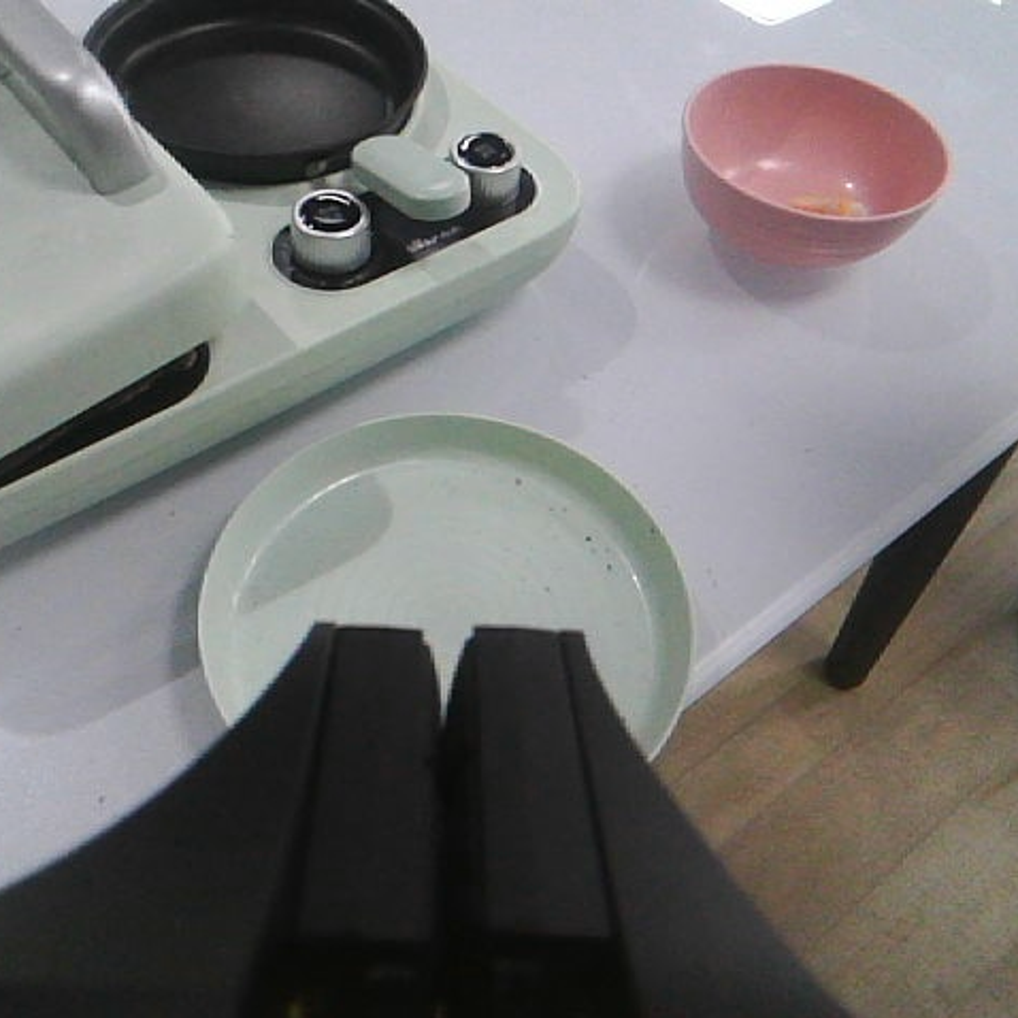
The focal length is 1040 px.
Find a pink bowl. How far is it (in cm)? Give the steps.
Position in the image: (814, 169)
Endpoints: (684, 166), (946, 166)
Apparent span = 946 - 684 = 262 px
Physical span ~ 13.4 cm
Depth = focal length * physical span / apparent span = 1040 * 13.4 / 262 = 53.2 cm
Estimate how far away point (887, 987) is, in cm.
108.1
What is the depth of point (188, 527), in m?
0.429
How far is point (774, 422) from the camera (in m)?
0.488
